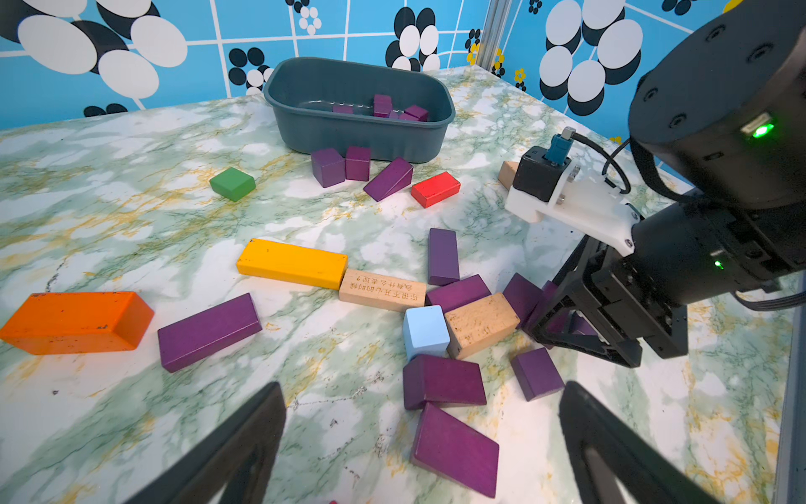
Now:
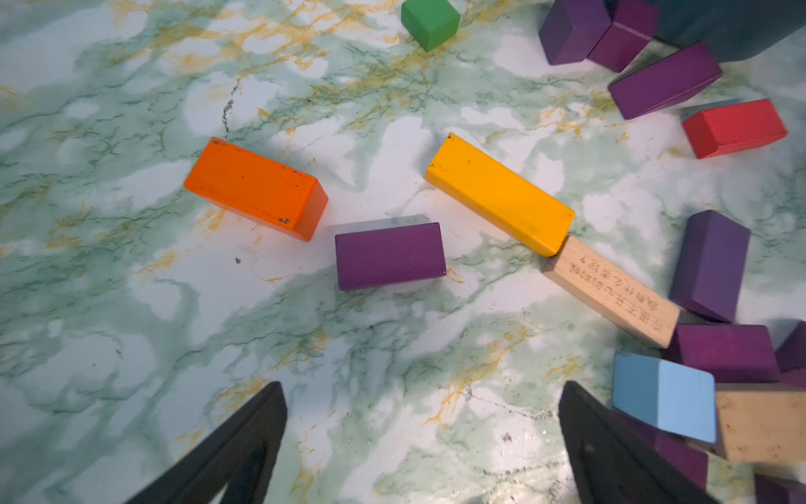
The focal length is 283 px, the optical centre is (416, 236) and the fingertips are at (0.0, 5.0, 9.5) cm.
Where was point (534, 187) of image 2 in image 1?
[322, 251]
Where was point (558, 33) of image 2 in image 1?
[319, 171]
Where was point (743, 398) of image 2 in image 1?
[460, 310]
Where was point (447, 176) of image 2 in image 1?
[253, 263]
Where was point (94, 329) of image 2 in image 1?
out of view
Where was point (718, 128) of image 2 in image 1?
[423, 190]
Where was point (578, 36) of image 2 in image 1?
[329, 169]
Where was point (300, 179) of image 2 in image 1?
[119, 295]
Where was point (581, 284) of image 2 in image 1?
[360, 292]
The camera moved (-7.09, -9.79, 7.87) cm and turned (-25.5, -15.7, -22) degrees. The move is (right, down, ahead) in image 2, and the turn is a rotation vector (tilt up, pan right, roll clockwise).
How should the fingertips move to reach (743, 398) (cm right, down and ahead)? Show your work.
Match in image 1: (460, 310)
Lens distortion: small
With the camera's turn undone = (460, 310) rotated by (25.5, 15.7, 22) degrees = (533, 212)
Disparity in x = 533 − 743 = -210 px
Pixels from centre = 533 − 416 = 117 px
Depth = (focal length × move right − pixels from centre × move ahead) / disparity = (283 × (-7.09) − 117 × 7.87) / (-210) = (-2006.47 − 920.79) / (-210) = -2927.26 / (-210) = 13.9 cm
Right of the camera ≈ 16.1 cm
Down from the camera ≈ 7.5 cm
From the fingertips = (right, down, depth) − fingertips = (16.1, 7.5, 13.9) − (0.0, 5.0, 9.5) = (16.1, 2.5, 4.4) cm
Between the fingers? no
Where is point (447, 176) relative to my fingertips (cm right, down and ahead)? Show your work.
Match in image 1: (253, 263)
Lens distortion: small
With the camera's turn undone = (253, 263) rotated by (25.5, 15.7, 22) degrees = (359, 89)
Disparity in x = 359 − 447 = -88 px
Pixels from centre = 359 − 416 = -57 px
Depth = (focal length × move right − pixels from centre × move ahead) / disparity = (283 × (-7.09) − (-57) × 7.87) / (-88) = (-2006.47 − (-448.59)) / (-88) = -1557.88 / (-88) = 17.7 cm
Right of the camera ≈ 2.0 cm
Down from the camera ≈ -3.5 cm
From the fingertips = (right, down, depth) − fingertips = (2.0, -3.5, 17.7) − (0.0, 5.0, 9.5) = (2.0, -8.5, 8.2) cm
Between the fingers? no
